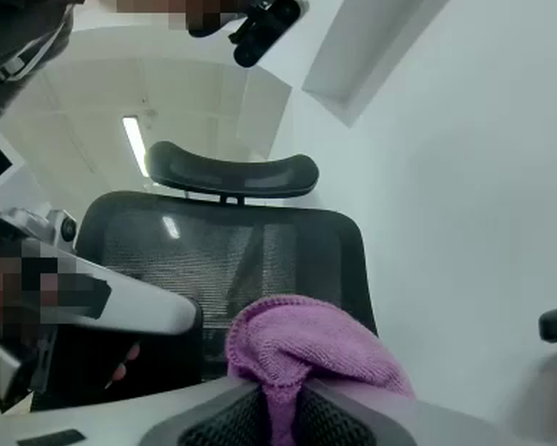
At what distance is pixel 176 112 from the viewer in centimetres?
266.6

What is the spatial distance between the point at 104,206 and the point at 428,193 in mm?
589

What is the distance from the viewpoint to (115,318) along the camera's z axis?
8.6 centimetres

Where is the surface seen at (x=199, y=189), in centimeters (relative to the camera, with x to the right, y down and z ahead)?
(-15.2, -6.8, 41.3)

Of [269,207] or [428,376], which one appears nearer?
[428,376]

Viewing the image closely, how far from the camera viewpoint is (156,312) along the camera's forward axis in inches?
4.05

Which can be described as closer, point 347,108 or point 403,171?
point 403,171

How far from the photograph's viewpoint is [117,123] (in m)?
2.656

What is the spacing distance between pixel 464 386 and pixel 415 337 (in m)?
0.117

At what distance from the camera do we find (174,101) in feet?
8.258

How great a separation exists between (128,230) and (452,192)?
54.6 centimetres

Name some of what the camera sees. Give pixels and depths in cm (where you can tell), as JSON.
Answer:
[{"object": "white wall", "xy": [521, 124]}, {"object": "curved headrest", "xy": [233, 174], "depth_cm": 45.4}]

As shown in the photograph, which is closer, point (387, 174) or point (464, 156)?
point (464, 156)

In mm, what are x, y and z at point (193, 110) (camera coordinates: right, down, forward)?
(-1076, -1485, 2652)

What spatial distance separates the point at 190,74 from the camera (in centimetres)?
223.2

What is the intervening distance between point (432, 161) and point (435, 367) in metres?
0.355

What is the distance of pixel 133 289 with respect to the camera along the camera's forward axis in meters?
0.098

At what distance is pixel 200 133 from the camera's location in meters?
2.986
